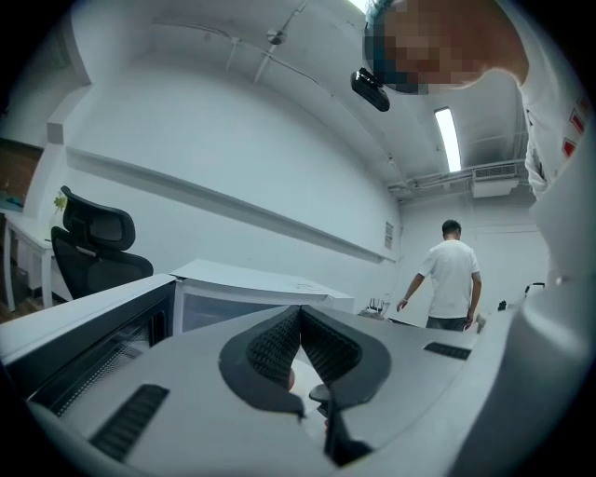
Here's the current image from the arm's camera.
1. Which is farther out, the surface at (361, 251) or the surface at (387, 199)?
the surface at (387, 199)
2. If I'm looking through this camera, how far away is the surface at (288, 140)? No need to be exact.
1.4 m
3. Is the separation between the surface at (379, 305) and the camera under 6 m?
yep
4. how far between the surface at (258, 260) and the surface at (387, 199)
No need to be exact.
2.9 m
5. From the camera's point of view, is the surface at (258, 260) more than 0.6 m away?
yep
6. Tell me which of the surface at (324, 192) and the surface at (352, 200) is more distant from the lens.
the surface at (352, 200)
